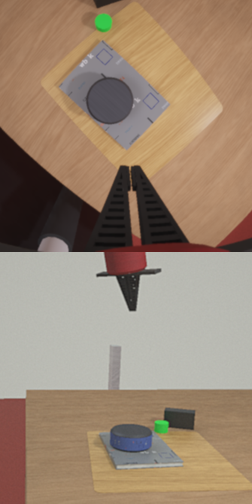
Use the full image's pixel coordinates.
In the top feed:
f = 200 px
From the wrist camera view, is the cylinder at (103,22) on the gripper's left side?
yes
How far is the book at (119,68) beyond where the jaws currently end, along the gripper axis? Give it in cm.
I'd say 28.6 cm.
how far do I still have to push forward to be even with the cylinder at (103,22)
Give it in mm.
The cylinder at (103,22) is 299 mm ahead.
